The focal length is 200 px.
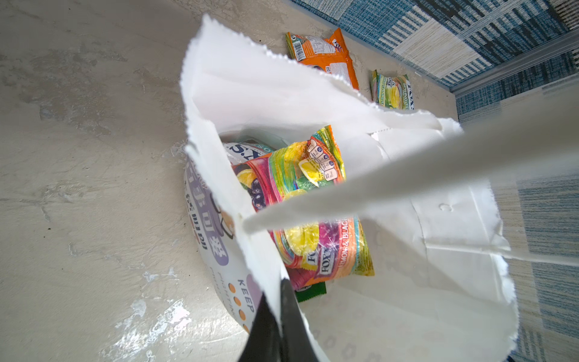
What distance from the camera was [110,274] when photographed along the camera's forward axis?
0.251m

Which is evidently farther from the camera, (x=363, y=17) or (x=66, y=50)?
(x=363, y=17)

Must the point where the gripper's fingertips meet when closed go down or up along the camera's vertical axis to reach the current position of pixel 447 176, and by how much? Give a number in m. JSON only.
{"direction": "up", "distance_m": 0.050}

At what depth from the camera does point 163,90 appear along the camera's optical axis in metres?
0.311

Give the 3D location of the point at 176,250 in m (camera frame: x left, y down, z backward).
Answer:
(0.142, 0.099, -0.285)

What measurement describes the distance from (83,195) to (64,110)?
10.6cm

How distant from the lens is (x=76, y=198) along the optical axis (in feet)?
0.815

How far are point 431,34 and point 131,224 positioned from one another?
0.805m

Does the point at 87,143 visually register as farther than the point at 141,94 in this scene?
No

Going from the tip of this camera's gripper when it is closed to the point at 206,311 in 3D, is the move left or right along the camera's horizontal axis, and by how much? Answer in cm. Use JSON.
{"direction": "left", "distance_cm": 10.1}

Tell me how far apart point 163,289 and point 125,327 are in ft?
0.172

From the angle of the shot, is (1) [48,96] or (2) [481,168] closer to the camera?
(2) [481,168]

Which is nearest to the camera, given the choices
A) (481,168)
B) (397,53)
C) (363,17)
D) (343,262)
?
(481,168)

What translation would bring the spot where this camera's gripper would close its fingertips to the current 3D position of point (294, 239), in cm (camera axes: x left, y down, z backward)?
(-1.4, -0.2, -6.9)

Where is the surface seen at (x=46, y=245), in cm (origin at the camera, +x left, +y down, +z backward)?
(26.5, 7.6, -23.1)

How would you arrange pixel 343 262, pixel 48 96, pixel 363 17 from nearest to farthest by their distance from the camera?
pixel 343 262 → pixel 48 96 → pixel 363 17

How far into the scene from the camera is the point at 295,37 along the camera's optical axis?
16.01 inches

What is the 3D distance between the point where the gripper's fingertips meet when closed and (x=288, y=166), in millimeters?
96

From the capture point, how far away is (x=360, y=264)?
0.190 m

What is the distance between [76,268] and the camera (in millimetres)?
239

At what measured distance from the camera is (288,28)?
43.8cm

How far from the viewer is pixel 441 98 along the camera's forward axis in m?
0.682

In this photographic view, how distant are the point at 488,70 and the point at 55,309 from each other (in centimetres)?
114.2

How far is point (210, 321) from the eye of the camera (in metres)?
0.289

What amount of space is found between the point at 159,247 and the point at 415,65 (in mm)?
834

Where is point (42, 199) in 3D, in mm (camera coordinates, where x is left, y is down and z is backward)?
(275, 28, -236)

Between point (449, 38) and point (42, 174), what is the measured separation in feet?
2.969
